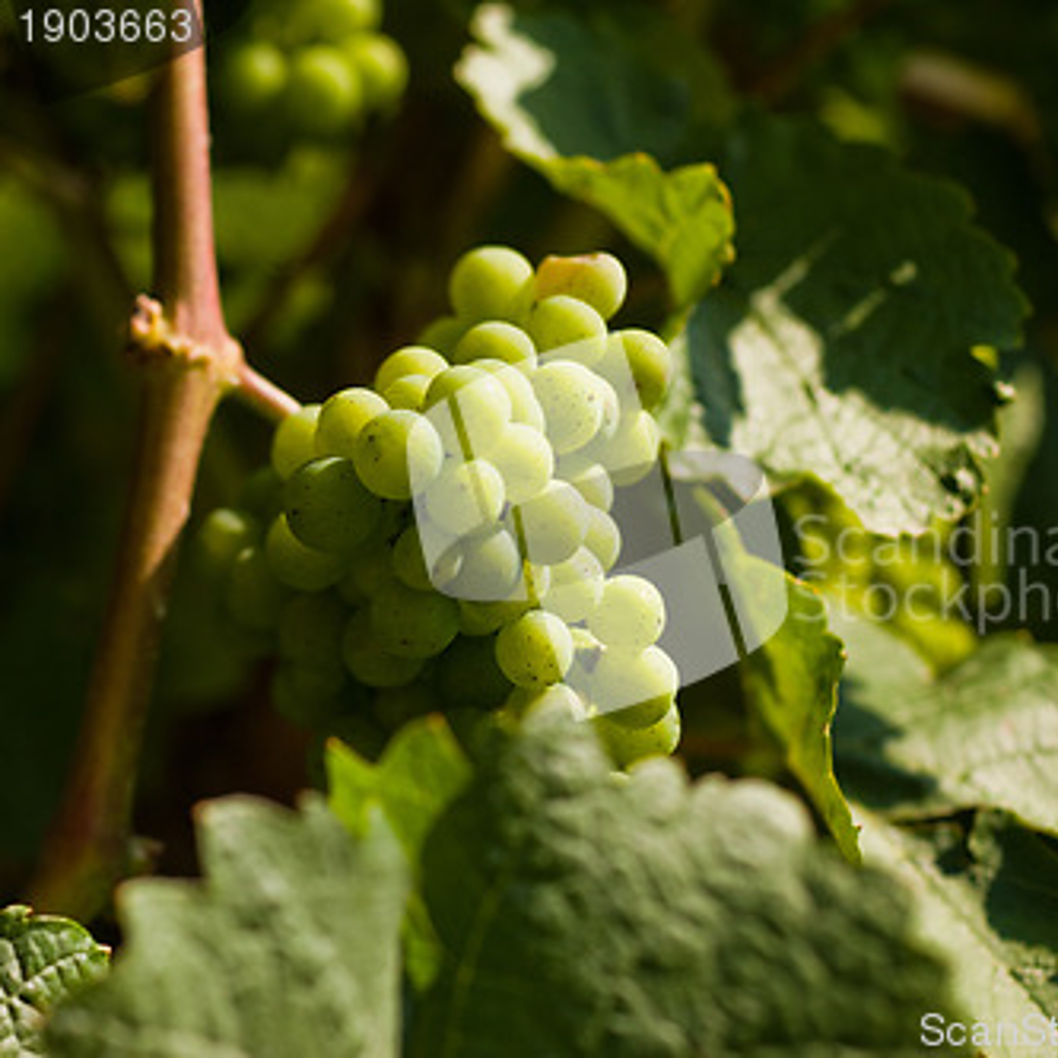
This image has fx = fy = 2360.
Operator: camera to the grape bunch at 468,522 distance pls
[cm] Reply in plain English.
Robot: It's roughly 35.6 cm from the lens.
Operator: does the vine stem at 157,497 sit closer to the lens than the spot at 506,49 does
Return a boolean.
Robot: True
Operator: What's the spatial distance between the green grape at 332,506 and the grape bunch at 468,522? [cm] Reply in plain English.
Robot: approx 2.2 cm
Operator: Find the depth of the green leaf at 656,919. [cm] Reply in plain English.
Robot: The depth is 31.5 cm.
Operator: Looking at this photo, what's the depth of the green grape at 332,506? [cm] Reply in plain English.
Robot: The camera is 36.1 cm from the green grape at 332,506.
